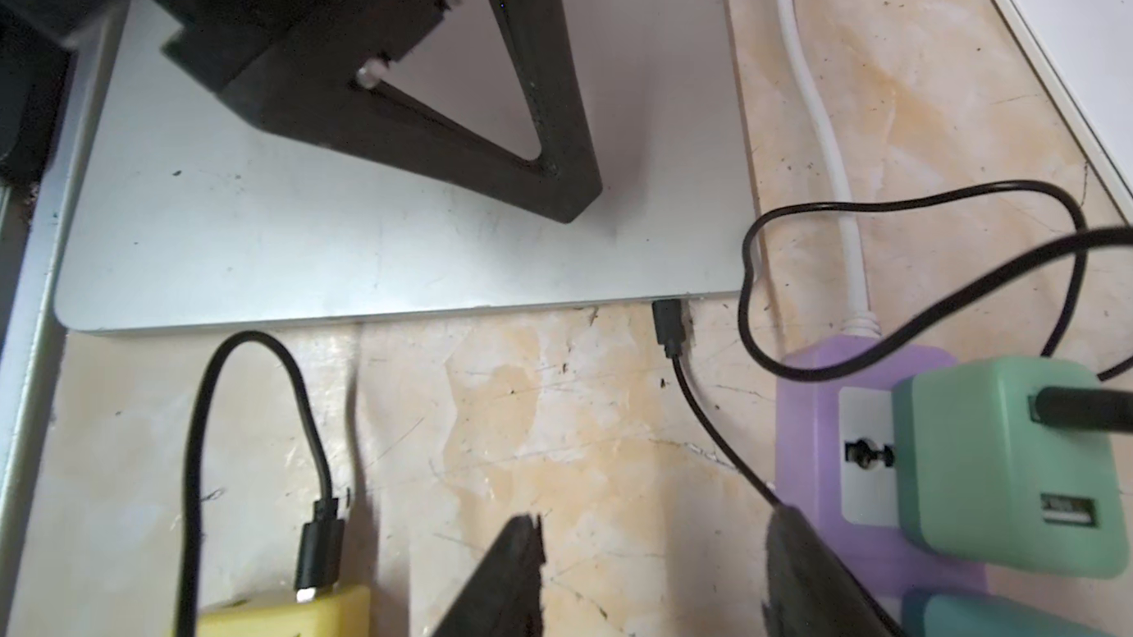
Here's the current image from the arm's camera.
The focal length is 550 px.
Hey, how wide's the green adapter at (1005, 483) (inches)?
1.9 in.

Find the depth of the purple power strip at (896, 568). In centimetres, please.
14.5 cm.

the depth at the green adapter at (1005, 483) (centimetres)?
11.3 cm.

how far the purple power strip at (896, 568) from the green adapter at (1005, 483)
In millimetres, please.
48 mm.

